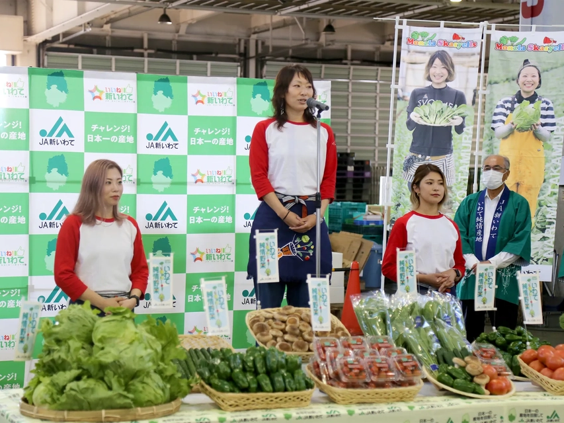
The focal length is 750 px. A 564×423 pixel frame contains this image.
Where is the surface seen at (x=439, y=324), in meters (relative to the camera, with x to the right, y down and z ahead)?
(0.63, 0.46, 3.02)

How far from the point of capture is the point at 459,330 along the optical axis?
3.08 metres

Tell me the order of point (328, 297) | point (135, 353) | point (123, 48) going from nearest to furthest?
point (135, 353) < point (328, 297) < point (123, 48)

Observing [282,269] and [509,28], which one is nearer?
[282,269]

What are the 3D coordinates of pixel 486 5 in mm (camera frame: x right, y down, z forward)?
(3056, -3071, 11206)

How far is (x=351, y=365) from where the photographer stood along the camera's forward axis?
252cm

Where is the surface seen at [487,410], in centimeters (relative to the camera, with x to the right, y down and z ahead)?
(68, 66, 250)

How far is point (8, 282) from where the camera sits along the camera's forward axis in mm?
4327

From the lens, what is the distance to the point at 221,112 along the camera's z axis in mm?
4743

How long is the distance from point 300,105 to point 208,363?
4.97 feet

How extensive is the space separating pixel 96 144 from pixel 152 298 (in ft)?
5.38

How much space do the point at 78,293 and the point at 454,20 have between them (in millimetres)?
10407

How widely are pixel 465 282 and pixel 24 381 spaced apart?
259 centimetres

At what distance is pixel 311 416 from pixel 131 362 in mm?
585

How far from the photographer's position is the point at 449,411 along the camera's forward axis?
2454mm

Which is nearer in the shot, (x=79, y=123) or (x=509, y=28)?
(x=79, y=123)

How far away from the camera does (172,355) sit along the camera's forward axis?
7.76 ft

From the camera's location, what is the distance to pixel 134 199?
4.58 meters

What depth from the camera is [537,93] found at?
199 inches

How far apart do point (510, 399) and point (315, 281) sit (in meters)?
0.81

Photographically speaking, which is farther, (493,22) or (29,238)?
(493,22)

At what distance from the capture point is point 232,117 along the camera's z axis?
4.76 metres

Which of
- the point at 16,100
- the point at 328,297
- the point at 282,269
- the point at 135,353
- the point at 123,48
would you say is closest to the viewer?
the point at 135,353
